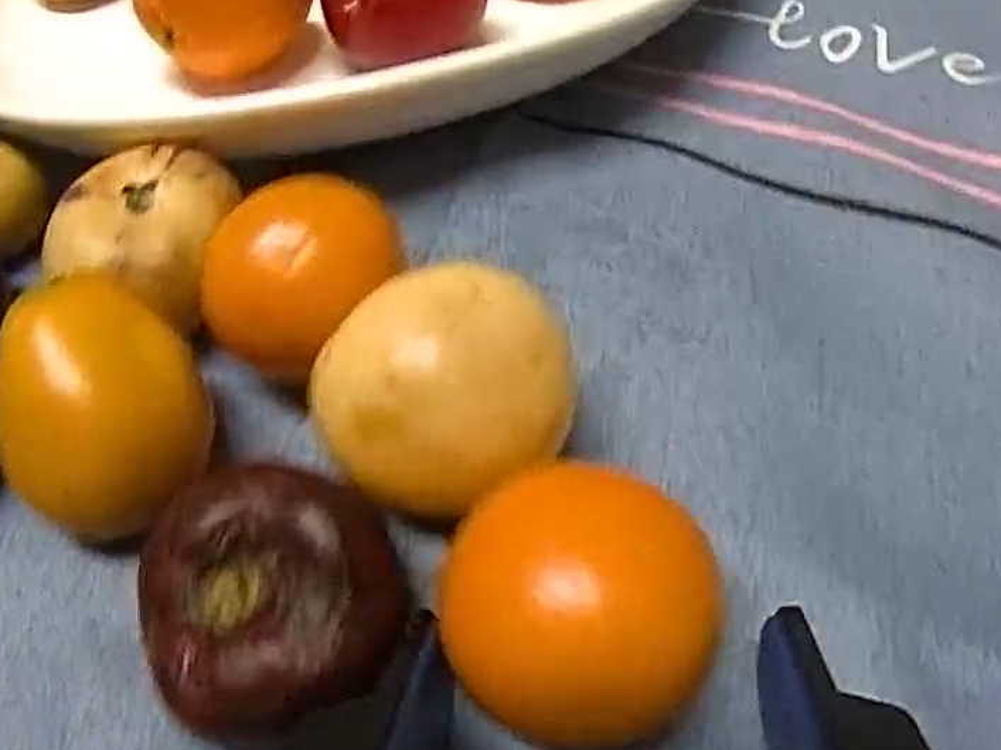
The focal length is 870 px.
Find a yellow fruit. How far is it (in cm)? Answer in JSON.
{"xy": [99, 419], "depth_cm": 11.1}
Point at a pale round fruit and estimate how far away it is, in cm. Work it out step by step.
Pixel: (443, 389)
Endpoints: (332, 457), (560, 312)
Span in pixels = √((560 − 332)² + (457 − 312)²) = 270 px
Actual span ≈ 3.9 cm
Depth = focal length × actual span ÷ span in pixels = 870 × 3.9 ÷ 270 = 12.6 cm
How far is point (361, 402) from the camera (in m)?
0.115
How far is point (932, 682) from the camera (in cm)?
12.6
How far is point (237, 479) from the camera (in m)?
0.114
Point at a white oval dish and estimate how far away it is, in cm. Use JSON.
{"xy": [54, 82], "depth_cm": 19.1}
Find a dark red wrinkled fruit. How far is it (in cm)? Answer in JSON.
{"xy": [264, 592], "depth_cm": 10.8}
